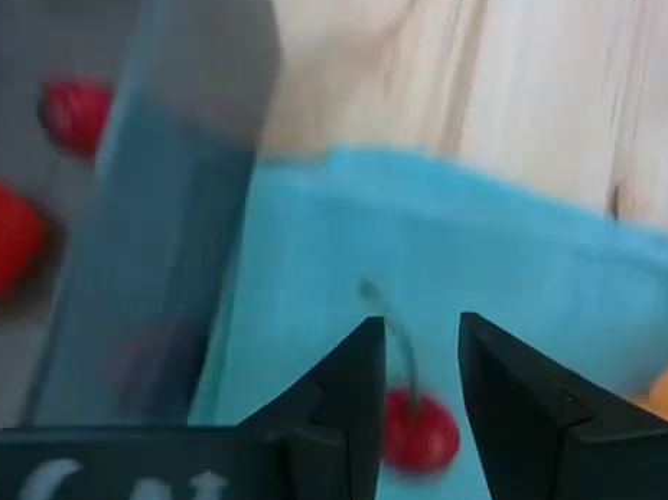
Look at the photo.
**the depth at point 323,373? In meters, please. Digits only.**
0.075

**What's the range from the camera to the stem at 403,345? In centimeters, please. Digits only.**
12.2

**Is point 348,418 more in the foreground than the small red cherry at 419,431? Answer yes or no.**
Yes

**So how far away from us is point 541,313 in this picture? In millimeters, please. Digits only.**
123

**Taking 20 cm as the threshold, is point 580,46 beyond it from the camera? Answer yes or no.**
No

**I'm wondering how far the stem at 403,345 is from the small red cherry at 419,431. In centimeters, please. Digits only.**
2.2

